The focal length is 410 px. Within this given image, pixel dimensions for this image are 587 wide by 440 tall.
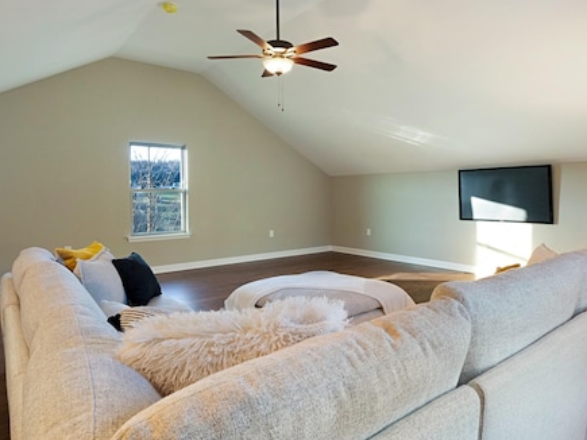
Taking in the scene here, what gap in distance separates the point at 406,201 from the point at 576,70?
3.73m

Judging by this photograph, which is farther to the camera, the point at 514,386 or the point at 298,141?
the point at 298,141

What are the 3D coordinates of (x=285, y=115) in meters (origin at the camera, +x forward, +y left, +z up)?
(6.43, 0.11, 1.67)

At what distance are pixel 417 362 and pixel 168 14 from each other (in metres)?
4.26

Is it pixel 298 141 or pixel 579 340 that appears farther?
pixel 298 141

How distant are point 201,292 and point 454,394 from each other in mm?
4284

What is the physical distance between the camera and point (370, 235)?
7431mm

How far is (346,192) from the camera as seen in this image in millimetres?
7862

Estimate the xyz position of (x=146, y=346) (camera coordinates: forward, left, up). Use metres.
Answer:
(0.97, 0.33, -0.28)

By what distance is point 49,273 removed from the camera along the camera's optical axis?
1.85m

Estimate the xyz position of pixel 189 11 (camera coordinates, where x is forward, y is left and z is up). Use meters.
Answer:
(4.00, 1.01, 2.06)

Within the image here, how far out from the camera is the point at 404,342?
0.94m

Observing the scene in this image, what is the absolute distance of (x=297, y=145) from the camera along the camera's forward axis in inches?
289

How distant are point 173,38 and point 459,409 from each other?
16.2ft

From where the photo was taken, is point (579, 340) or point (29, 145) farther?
point (29, 145)

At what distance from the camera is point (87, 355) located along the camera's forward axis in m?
0.94

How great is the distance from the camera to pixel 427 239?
21.3 ft

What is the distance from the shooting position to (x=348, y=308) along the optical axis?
2697mm

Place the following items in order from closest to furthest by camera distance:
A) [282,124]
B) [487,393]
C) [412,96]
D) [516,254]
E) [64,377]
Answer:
[64,377] < [487,393] < [412,96] < [516,254] < [282,124]

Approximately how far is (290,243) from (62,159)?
3.80 m

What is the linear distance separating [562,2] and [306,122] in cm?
401

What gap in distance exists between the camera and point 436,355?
983mm

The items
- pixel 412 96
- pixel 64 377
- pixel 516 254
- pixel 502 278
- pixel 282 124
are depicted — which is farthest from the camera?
pixel 282 124
